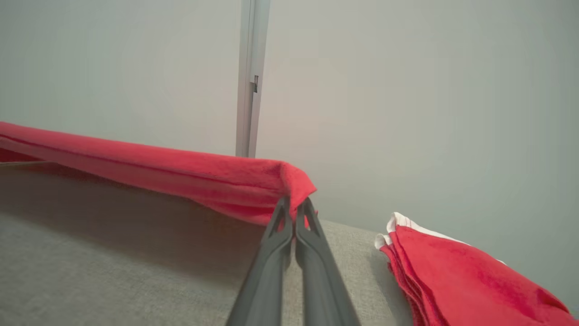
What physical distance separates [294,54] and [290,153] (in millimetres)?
215

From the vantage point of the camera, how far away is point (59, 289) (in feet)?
0.47

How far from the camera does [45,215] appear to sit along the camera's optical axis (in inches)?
7.96

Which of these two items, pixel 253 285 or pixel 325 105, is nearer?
pixel 253 285

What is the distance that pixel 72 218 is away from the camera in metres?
0.21

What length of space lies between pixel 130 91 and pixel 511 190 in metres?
0.95

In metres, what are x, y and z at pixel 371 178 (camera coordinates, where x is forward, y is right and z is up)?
(0.528, 0.195, 0.006)

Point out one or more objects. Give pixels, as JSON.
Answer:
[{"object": "garment", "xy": [158, 167]}]

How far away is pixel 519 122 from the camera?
411 millimetres

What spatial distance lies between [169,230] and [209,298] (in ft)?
0.30

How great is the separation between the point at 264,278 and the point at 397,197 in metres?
0.54

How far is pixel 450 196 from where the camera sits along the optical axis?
0.50 metres

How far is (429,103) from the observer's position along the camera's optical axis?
439mm

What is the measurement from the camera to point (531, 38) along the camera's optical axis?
36.0 cm

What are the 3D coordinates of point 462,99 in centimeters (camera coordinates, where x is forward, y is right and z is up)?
(42.2, 33.7, 15.8)

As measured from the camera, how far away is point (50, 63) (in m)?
0.61

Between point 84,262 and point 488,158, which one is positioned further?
point 488,158
